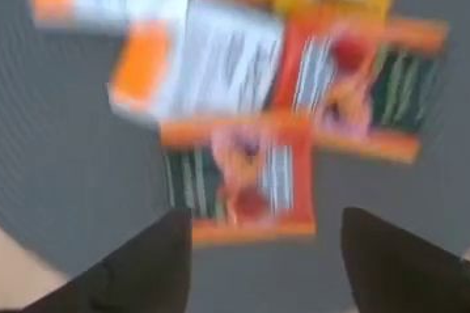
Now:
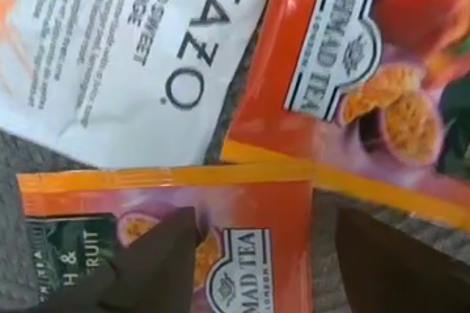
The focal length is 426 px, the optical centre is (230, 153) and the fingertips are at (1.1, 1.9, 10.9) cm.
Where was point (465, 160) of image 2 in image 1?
[381, 122]
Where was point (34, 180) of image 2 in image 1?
[169, 126]
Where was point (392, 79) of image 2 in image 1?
[341, 86]
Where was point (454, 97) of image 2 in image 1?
[371, 92]
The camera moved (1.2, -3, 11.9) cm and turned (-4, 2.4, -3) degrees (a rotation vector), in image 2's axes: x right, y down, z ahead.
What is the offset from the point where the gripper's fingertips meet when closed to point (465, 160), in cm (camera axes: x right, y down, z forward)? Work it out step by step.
In image 1: (381, 122)
Lens distortion: small
With the camera's turn undone = (381, 122) rotated by (4, -2.4, 3) degrees = (364, 100)
Parallax in x = 364 - 465 = -101 px
Pixels from centre = 364 - 230 = 134 px
Depth = (focal length * move right - pixels from centre * move ahead) / parallax = (426 * 1.2 - 134 * 11.9) / (-101) = (511.2 - 1594.6) / (-101) = -1083.4 / (-101) = 10.7 cm
Right of the camera = (x - centre x) * depth / focal length = (465 - 230) * 10.7 / 426 = 5.9 cm
Down from the camera = (y - centre y) * depth / focal length = (160 - 153) * 10.7 / 426 = 0.2 cm
From the fingertips = (right, down, depth) - fingertips = (5.9, 0.2, 10.7) - (1.1, 1.9, 10.9) = (4.8, -1.7, -0.2) cm
Is that point where the fingertips would close? maybe
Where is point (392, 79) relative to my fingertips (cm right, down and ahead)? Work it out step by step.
In image 1: (341, 86)
Lens distortion: small
With the camera's turn undone = (341, 86) rotated by (4, -2.4, 3) degrees = (328, 61)
Parallax in x = 328 - 392 = -64 px
Pixels from centre = 328 - 230 = 98 px
Depth = (focal length * move right - pixels from centre * move ahead) / parallax = (426 * 1.2 - 98 * 11.9) / (-64) = (511.2 - 1166.2) / (-64) = -655 / (-64) = 10.2 cm
Right of the camera = (x - centre x) * depth / focal length = (392 - 230) * 10.2 / 426 = 3.9 cm
Down from the camera = (y - centre y) * depth / focal length = (79 - 153) * 10.2 / 426 = -1.8 cm
From the fingertips = (right, down, depth) - fingertips = (3.9, -1.8, 10.2) - (1.1, 1.9, 10.9) = (2.8, -3.7, -0.7) cm
Is that point where the fingertips would close? no
